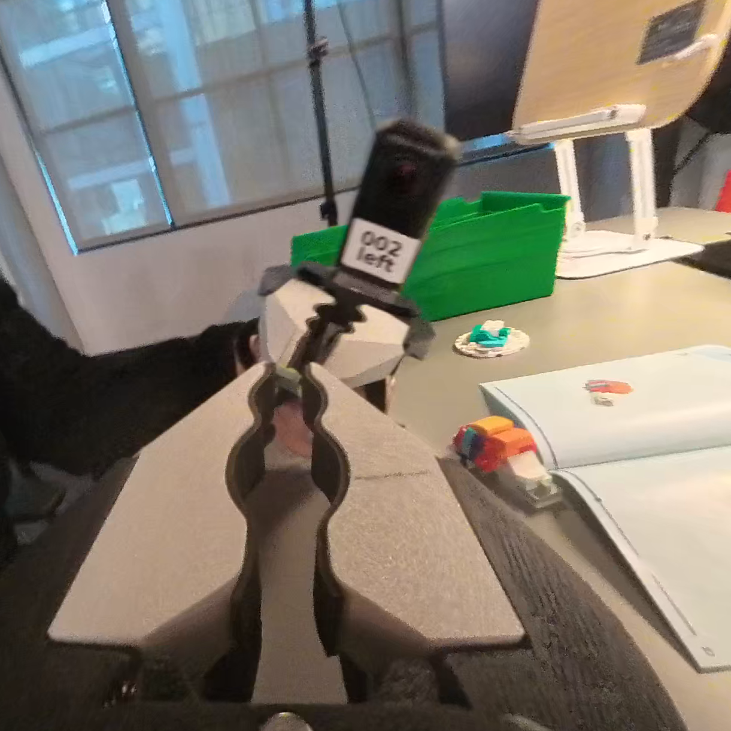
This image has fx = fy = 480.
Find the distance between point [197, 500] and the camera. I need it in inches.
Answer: 3.1 inches
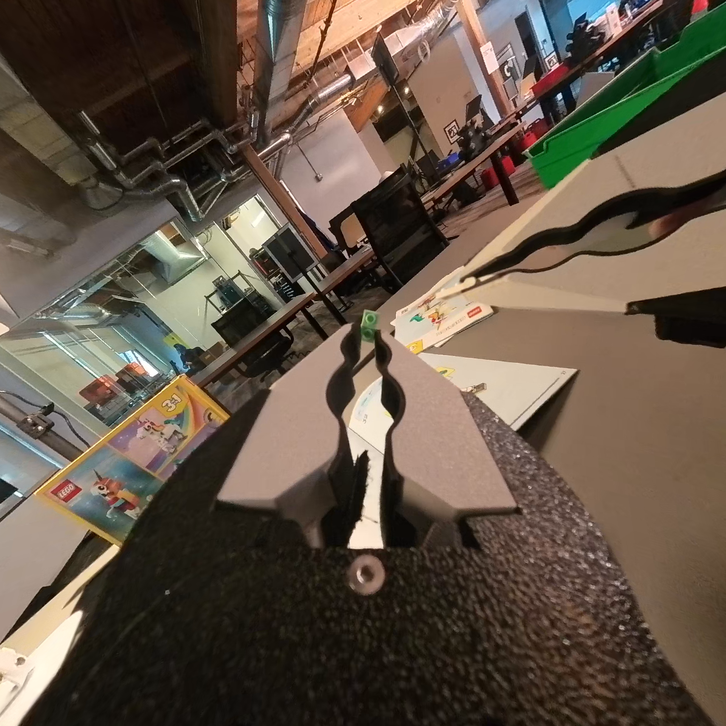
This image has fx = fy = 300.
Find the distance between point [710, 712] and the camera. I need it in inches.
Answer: 3.4 inches
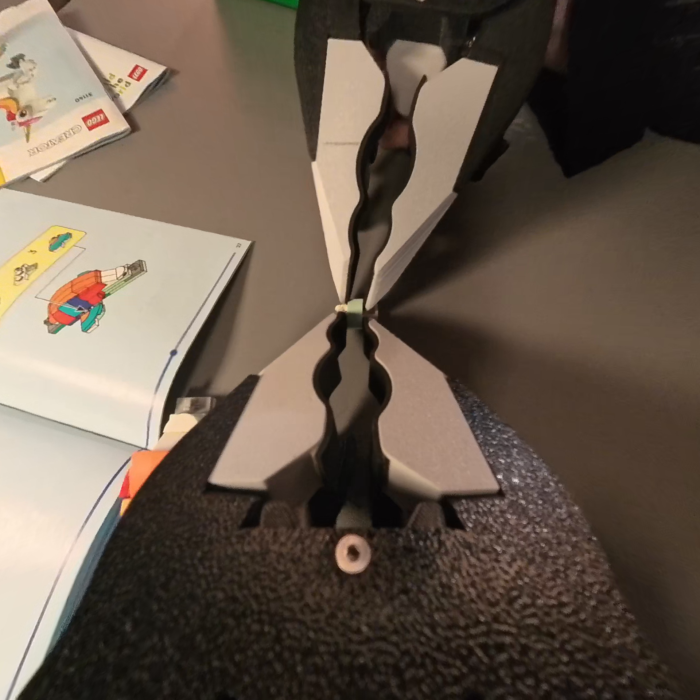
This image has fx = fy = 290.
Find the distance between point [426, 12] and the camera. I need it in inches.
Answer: 4.1 inches
